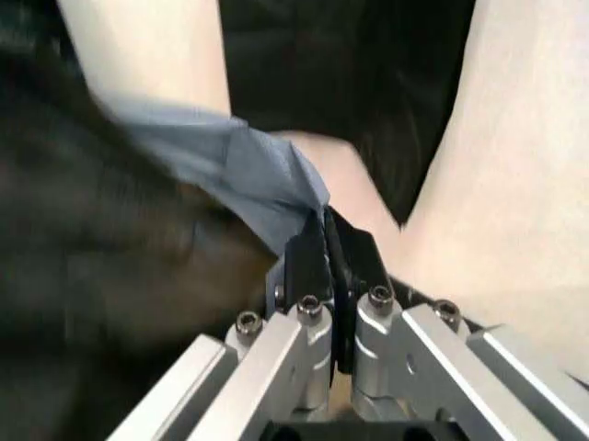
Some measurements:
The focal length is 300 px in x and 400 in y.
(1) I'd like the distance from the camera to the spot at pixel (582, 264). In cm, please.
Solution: 34.4 centimetres.
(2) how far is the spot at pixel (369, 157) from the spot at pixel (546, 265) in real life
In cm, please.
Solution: 24.0 centimetres.
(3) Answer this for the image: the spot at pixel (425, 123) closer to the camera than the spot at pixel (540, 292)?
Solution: Yep.
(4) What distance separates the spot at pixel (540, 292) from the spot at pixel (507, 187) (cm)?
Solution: 13.3 centimetres.
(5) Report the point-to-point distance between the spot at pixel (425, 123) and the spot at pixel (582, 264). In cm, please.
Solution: 24.7 centimetres.
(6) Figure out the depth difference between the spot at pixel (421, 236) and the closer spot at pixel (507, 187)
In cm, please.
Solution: 9.0 centimetres.
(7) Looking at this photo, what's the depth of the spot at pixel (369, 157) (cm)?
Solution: 37.2 centimetres.
